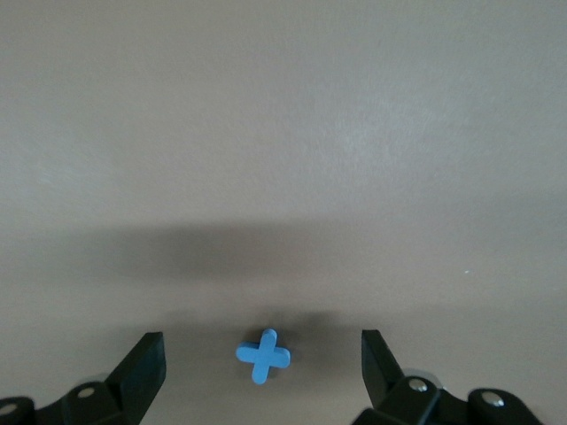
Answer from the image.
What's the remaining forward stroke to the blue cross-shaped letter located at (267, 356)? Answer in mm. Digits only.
21
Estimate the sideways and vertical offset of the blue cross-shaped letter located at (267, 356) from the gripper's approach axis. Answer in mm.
right: 1 and down: 21
